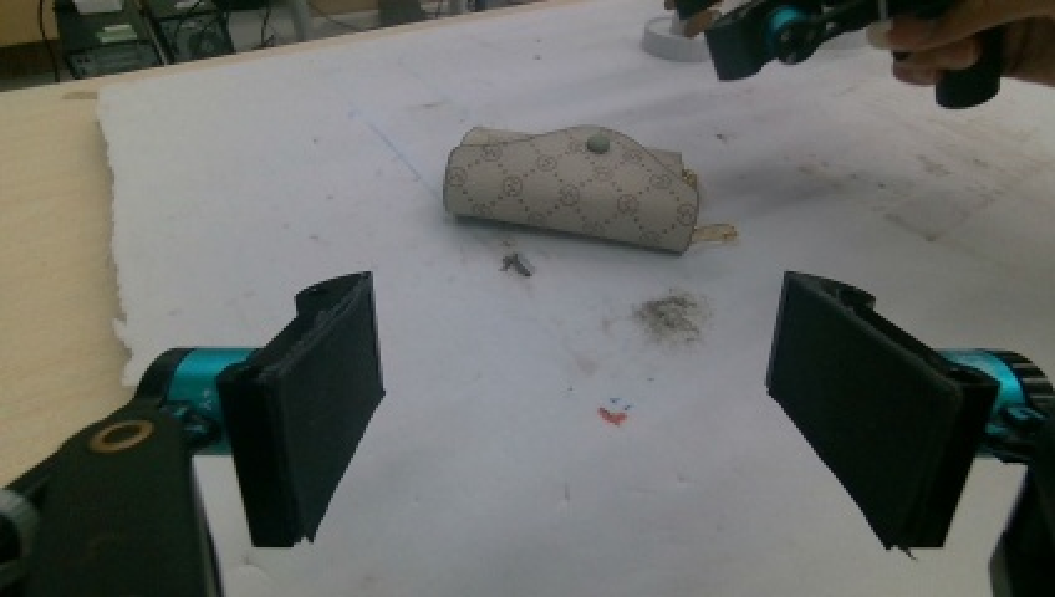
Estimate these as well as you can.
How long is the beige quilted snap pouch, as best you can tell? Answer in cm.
10.7 centimeters
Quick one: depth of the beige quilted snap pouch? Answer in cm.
22.9 centimeters
